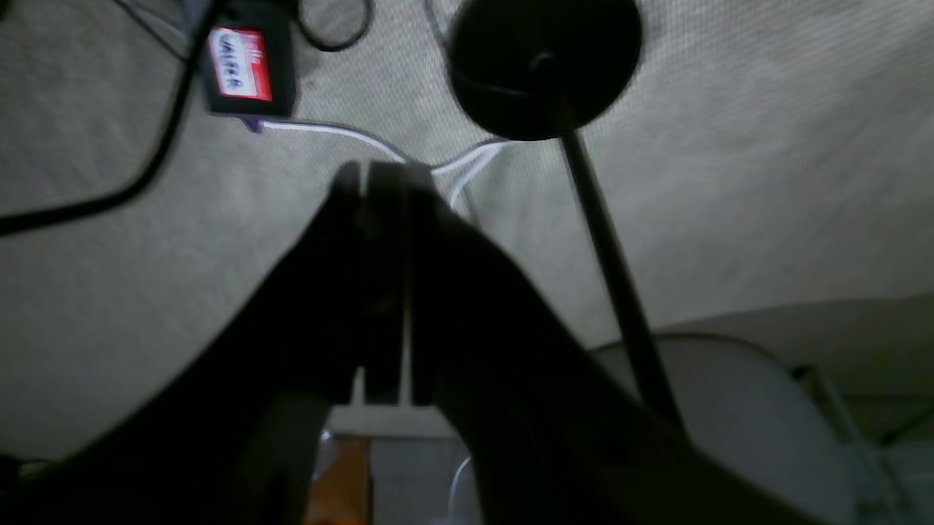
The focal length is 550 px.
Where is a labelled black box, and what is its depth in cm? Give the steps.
Location: (247, 67)
Opposite edges: (195, 57), (292, 57)
Apparent span = 292 - 195 = 97 px
Actual span ≈ 9.7 cm
Depth = focal length × actual span / apparent span = 550 × 9.7 / 97 = 55.0 cm
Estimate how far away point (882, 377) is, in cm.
127.5
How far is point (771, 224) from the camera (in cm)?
86.1
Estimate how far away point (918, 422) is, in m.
1.492
